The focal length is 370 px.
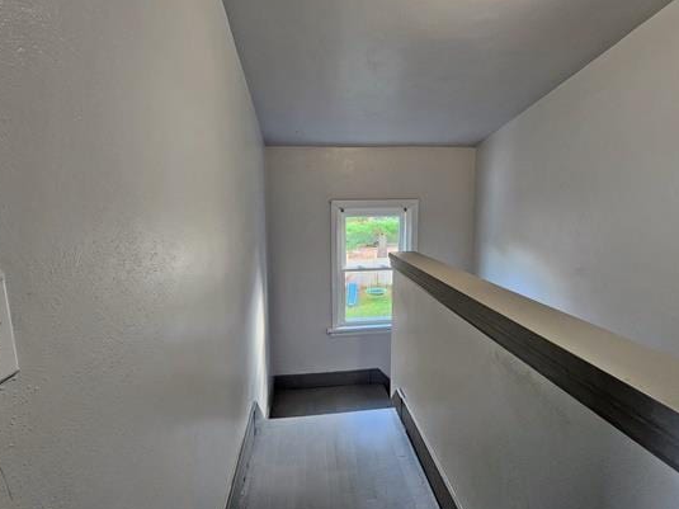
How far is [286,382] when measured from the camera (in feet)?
12.7

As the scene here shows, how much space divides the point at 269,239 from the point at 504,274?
2.17 m

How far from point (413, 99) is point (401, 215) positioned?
1362mm

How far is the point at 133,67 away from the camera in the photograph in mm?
733

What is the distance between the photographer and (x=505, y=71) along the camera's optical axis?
2318 mm

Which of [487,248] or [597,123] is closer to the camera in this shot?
[597,123]

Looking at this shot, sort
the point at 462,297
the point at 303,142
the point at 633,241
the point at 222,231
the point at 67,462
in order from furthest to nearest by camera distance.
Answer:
the point at 303,142, the point at 633,241, the point at 222,231, the point at 462,297, the point at 67,462

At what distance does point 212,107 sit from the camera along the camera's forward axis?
1415mm

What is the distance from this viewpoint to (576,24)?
6.23ft

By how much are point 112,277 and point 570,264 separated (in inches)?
105

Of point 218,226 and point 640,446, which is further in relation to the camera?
point 218,226

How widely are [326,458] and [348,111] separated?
230 centimetres

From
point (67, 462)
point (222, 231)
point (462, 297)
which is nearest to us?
point (67, 462)

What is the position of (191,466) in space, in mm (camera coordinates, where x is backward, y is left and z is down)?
(-1057, 414, 592)

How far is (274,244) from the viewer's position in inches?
142

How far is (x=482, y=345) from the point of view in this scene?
3.86ft

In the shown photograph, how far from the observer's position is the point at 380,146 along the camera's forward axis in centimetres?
359

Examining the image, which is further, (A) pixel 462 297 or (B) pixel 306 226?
(B) pixel 306 226

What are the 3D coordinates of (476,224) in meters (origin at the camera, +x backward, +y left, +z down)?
(-3.80, -1.40, -0.31)

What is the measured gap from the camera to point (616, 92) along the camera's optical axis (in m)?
2.04

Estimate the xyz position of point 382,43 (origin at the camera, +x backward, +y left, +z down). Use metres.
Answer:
(-2.00, -0.23, -1.13)

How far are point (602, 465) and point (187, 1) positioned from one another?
5.01 feet

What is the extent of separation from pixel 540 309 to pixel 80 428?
1.06 metres
